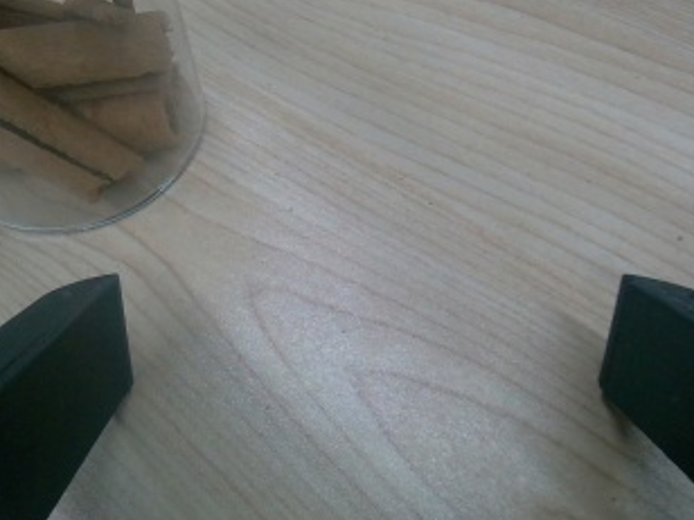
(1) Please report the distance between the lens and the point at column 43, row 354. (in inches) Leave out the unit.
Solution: 2.6
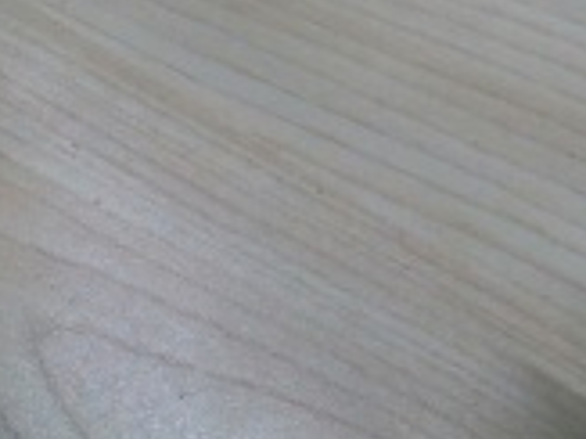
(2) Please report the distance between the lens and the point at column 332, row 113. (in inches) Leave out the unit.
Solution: 6.4
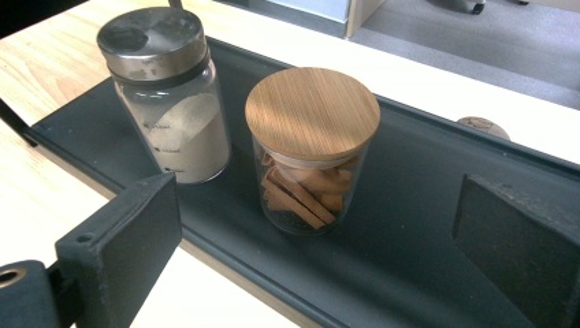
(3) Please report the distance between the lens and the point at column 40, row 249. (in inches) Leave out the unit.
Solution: 7.8
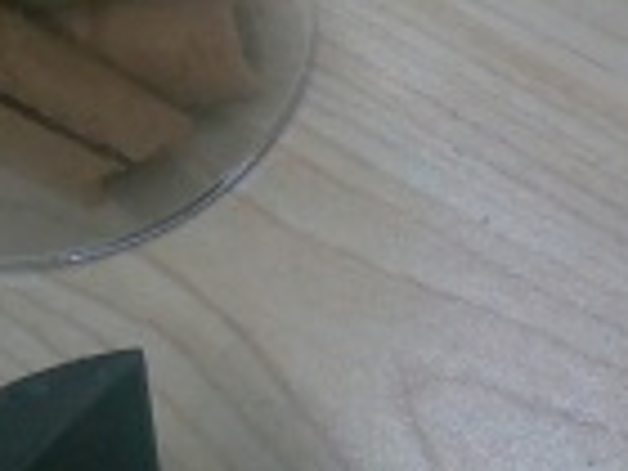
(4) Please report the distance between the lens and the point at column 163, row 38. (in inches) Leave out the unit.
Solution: 5.8
